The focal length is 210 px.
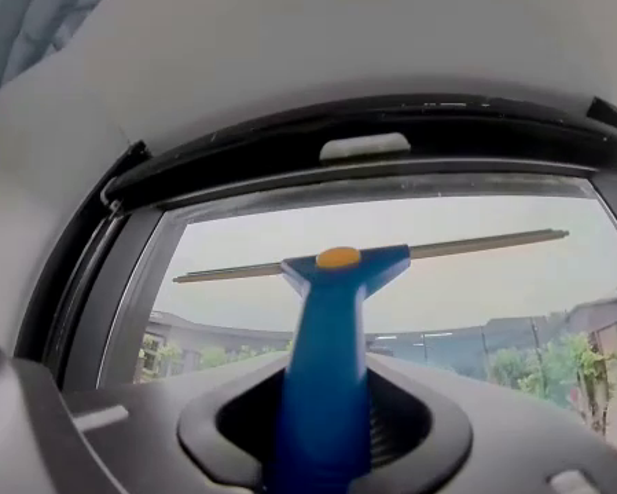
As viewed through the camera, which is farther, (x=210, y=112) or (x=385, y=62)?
(x=210, y=112)

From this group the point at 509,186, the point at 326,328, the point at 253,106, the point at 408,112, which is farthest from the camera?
the point at 253,106

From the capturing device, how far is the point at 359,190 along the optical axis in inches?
10.12

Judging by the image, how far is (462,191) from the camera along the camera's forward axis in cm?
21.5

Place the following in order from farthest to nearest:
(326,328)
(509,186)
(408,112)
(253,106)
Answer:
1. (253,106)
2. (509,186)
3. (408,112)
4. (326,328)

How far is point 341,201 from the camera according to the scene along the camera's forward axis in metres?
0.263

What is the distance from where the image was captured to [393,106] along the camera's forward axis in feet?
0.479

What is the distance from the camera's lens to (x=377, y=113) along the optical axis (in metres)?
0.150

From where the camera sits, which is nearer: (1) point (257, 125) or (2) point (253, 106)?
(1) point (257, 125)

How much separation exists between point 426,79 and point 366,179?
172 mm

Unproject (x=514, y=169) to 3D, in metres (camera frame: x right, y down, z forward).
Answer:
(0.267, -0.105, 0.188)

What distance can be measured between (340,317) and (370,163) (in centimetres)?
13.5

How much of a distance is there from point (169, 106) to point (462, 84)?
1.500 feet

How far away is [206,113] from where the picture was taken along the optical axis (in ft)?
0.973

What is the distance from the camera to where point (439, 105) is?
0.439ft

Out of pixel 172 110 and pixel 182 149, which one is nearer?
pixel 182 149

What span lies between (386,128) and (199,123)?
320 millimetres

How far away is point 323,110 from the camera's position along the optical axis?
165 mm

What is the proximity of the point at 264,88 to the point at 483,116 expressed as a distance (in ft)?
0.915

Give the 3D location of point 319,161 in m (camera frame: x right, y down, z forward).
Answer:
(0.009, -0.075, 0.175)

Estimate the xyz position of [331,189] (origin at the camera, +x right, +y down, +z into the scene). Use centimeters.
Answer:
(3.0, -7.7, 26.8)

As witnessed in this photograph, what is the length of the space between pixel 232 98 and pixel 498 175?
0.396 meters

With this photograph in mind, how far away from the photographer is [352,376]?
0.217ft
